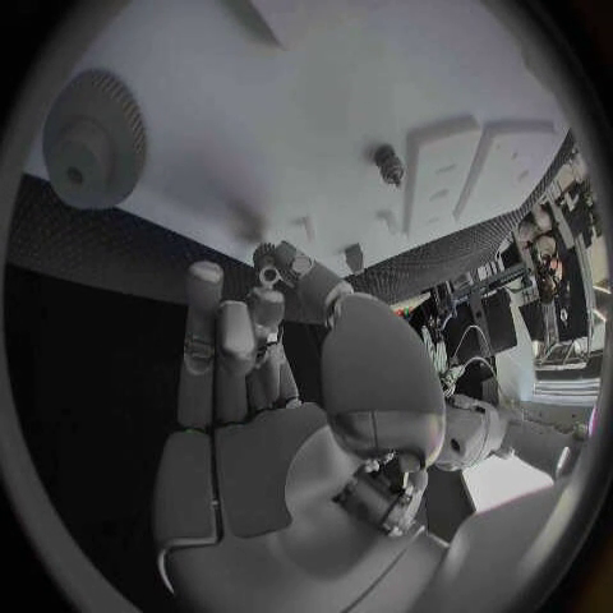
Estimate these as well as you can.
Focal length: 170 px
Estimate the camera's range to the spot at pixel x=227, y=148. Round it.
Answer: 3 in
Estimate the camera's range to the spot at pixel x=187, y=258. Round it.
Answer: 6 in
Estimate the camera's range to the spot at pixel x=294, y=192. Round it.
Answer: 4 in
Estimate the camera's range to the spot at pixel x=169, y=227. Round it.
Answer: 4 in
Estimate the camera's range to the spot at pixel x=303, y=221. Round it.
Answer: 5 in
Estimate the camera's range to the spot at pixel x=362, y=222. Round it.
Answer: 6 in
